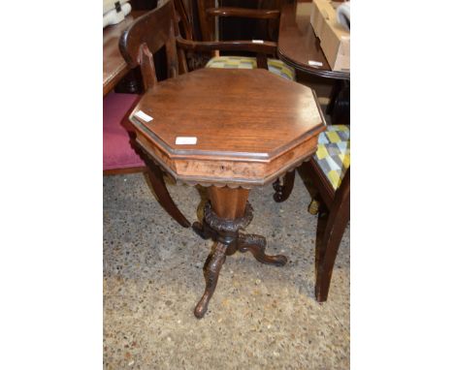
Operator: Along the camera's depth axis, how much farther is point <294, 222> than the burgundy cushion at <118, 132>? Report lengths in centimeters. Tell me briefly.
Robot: About 30 cm.
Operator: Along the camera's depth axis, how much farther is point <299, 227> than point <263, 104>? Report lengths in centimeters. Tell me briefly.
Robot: About 57 cm.
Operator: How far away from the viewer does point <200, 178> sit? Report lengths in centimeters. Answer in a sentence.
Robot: That's 86 cm.
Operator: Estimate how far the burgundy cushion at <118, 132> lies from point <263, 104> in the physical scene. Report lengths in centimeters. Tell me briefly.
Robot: approx 55 cm
